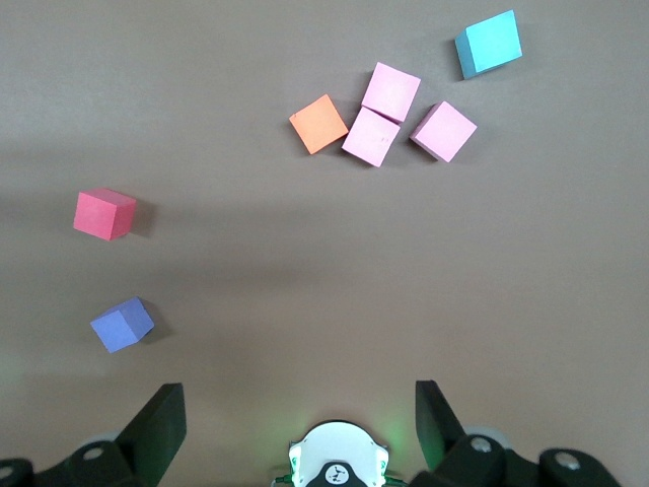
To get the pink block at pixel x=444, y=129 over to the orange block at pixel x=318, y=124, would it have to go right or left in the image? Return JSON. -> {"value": "left"}
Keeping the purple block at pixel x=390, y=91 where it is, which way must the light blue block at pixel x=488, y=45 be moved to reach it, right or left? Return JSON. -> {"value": "left"}
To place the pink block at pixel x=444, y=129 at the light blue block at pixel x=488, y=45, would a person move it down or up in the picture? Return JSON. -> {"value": "up"}
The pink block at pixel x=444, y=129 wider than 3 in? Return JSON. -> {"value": false}
